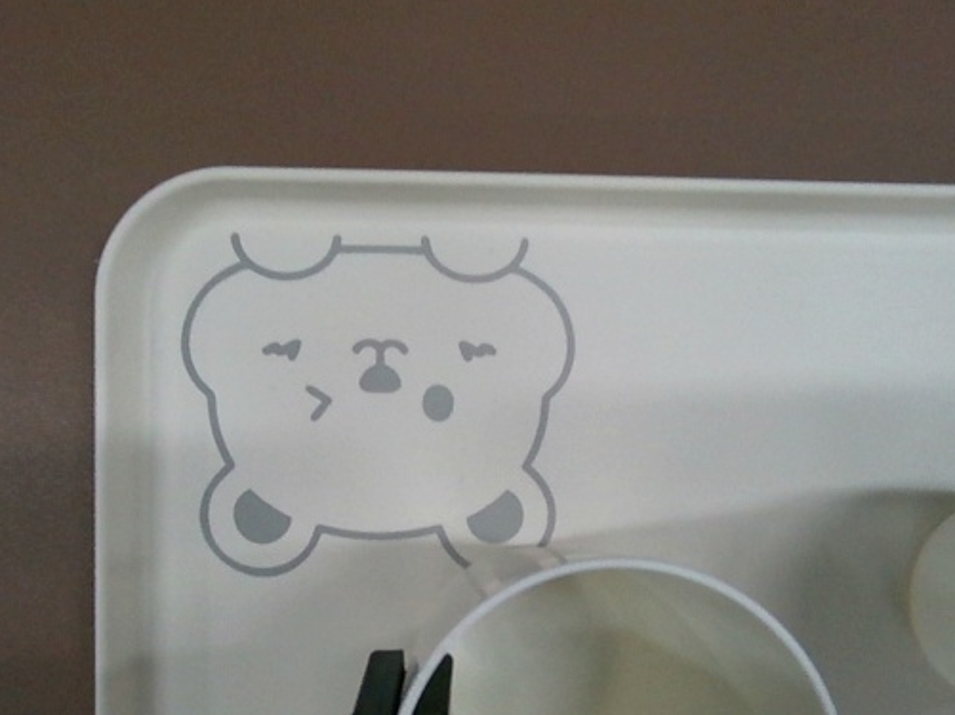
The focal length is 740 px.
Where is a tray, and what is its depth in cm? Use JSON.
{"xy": [368, 376], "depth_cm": 19.6}
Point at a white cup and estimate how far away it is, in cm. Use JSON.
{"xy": [641, 664], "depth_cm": 19.5}
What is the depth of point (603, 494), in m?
0.199
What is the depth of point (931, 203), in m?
0.195
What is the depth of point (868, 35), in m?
0.204
